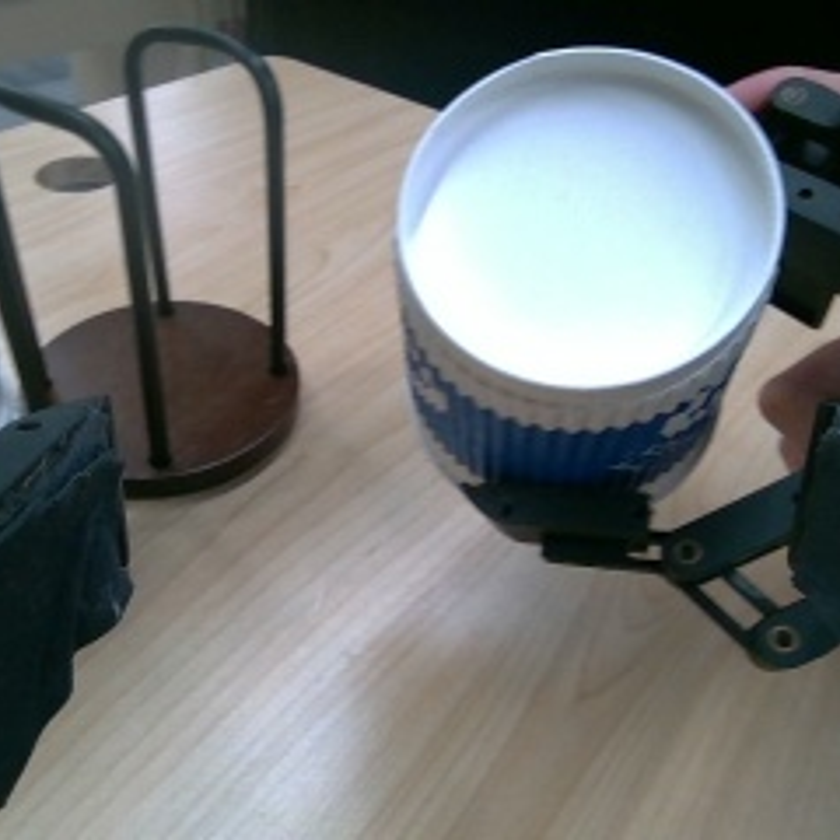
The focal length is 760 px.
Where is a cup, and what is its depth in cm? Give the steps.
Pixel: (589, 204)
Edges: (575, 484), (599, 50)
Size in the image = sqrt((599 - 575)**2 + (484 - 50)**2) = 435 px
True size ~ 8.2 cm
Depth = focal length * true size / size in the image = 760 * 8.2 / 435 = 14.3 cm
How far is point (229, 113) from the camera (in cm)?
53.0
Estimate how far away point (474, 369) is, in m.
0.132
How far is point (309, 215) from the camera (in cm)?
42.8
